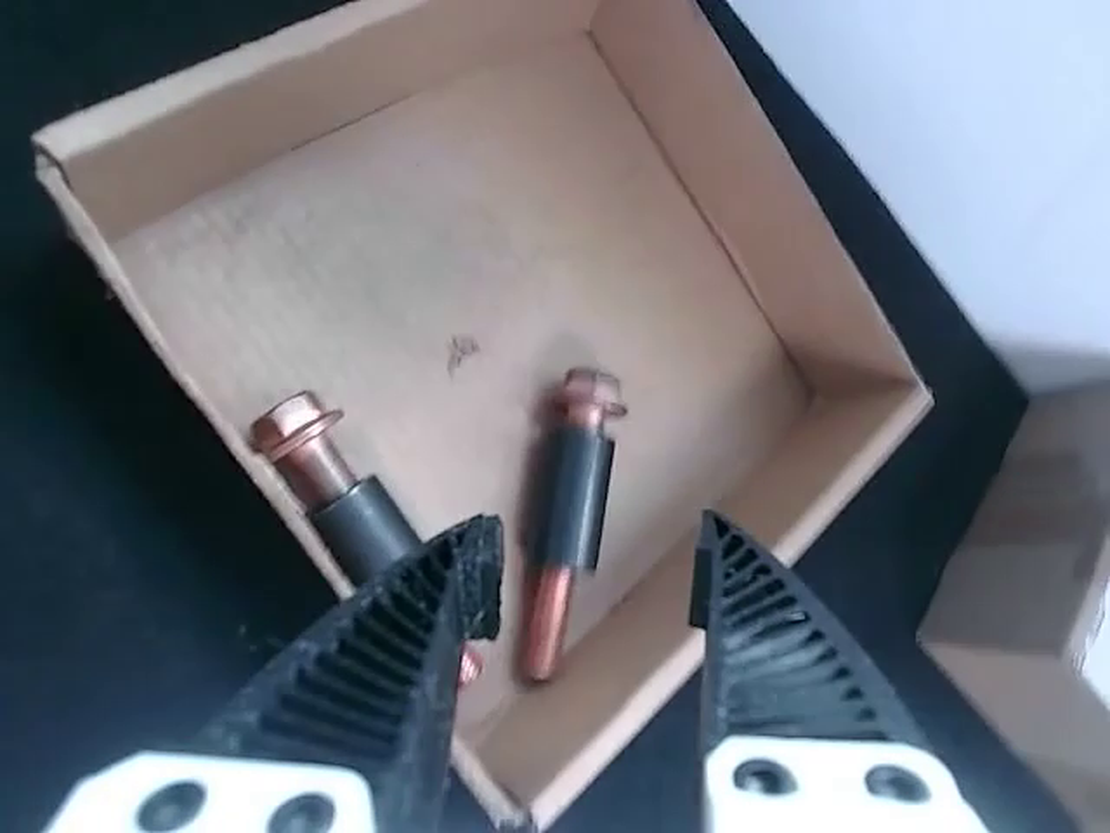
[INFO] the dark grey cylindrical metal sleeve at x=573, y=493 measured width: 18 mm
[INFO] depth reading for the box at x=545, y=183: 222 mm
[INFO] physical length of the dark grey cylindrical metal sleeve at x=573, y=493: 36 mm
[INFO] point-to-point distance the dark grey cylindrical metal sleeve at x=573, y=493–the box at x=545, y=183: 88 mm
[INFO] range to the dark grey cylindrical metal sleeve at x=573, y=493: 205 mm
